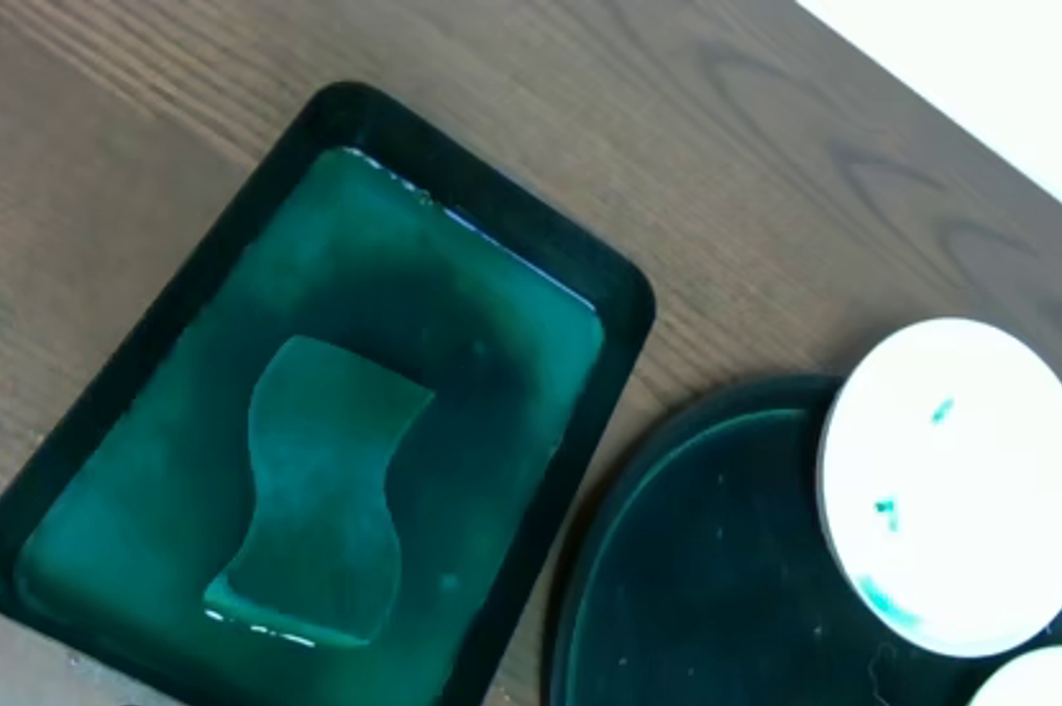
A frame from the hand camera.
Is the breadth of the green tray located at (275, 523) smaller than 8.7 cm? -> nope
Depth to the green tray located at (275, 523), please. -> ~0.344 m
